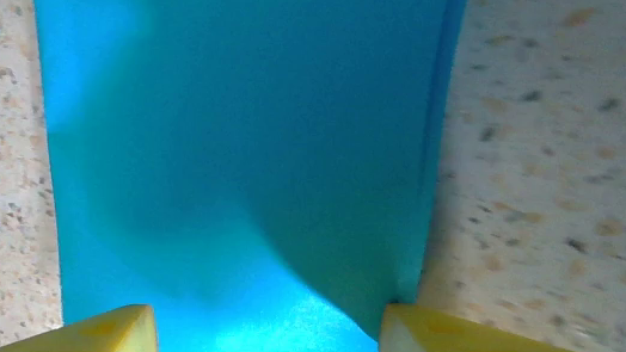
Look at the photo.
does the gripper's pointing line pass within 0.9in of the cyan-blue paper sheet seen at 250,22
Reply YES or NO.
NO
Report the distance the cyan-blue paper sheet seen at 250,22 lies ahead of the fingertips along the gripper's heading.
0.023m
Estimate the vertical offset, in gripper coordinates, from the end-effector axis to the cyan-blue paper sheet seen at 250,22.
up 0.055m
